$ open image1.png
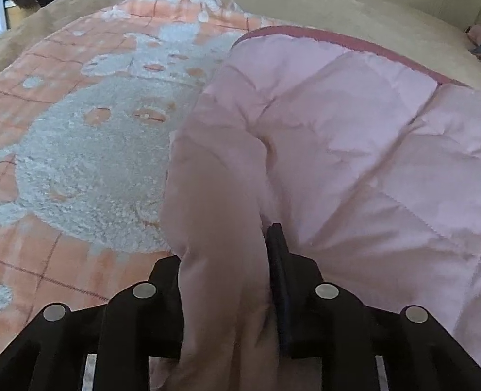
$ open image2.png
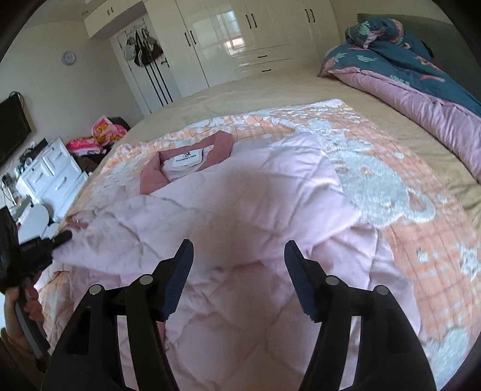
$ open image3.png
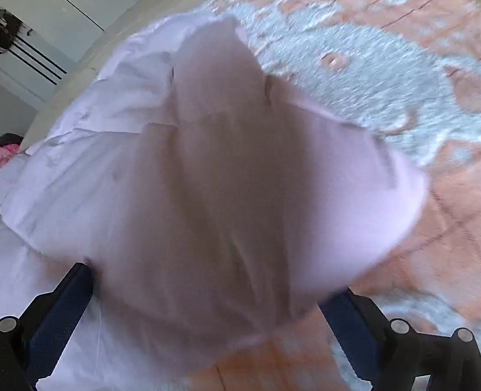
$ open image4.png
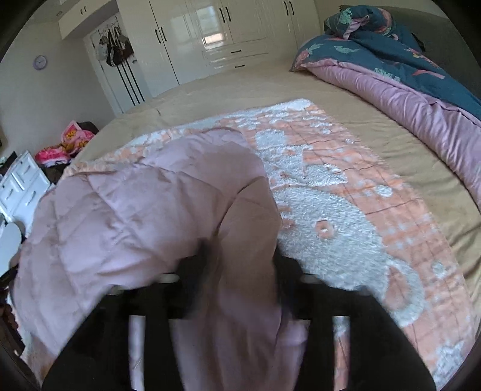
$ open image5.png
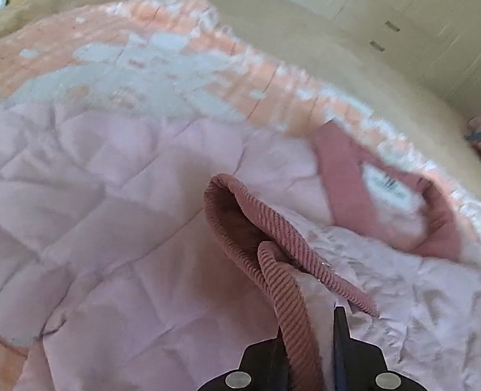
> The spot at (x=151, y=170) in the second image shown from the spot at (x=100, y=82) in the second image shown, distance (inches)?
107.0 inches
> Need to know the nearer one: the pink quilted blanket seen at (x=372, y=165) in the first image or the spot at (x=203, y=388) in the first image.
the spot at (x=203, y=388) in the first image
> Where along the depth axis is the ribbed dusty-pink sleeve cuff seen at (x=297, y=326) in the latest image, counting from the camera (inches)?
3.9 inches
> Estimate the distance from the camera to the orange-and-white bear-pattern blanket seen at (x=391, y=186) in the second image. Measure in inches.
8.6 inches
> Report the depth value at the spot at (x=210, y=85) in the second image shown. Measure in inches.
83.3 inches
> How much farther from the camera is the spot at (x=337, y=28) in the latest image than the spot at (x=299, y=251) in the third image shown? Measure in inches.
46.9 inches
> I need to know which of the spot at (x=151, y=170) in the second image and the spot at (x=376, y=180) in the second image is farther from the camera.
the spot at (x=151, y=170) in the second image
